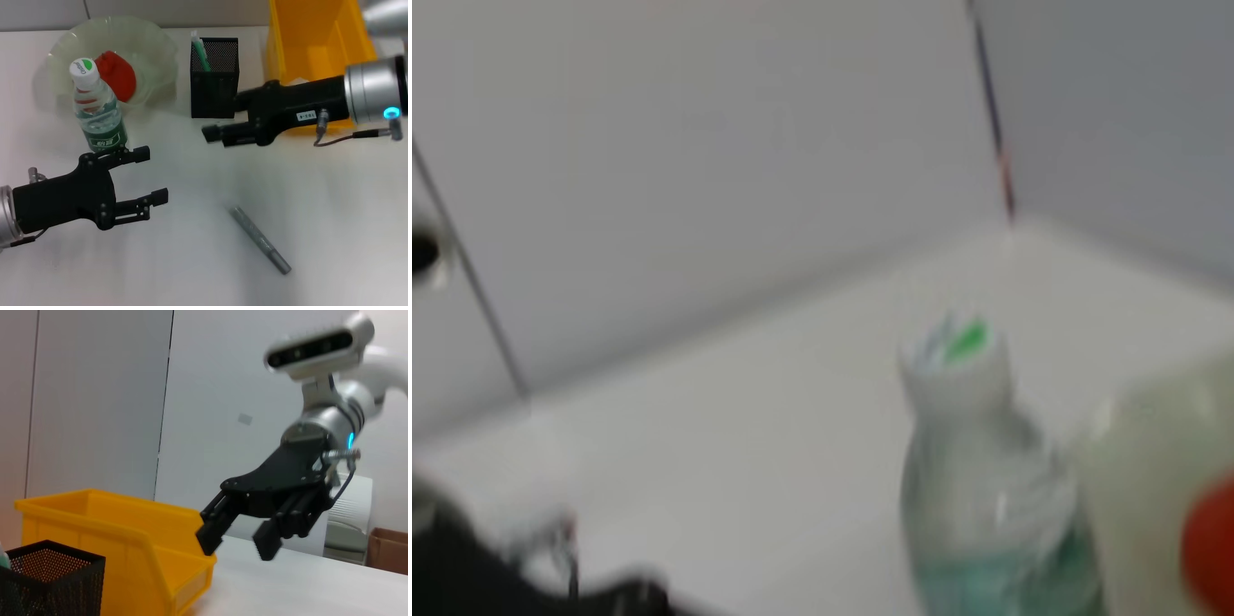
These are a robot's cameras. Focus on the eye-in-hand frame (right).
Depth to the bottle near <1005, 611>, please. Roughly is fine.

Depth: 34 cm.

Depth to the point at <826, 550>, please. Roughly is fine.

Depth: 52 cm.

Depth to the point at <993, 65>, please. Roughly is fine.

Depth: 83 cm.

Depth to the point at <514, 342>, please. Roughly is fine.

Depth: 80 cm.

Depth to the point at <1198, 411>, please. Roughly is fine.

Depth: 50 cm.

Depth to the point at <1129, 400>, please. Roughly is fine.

Depth: 50 cm.

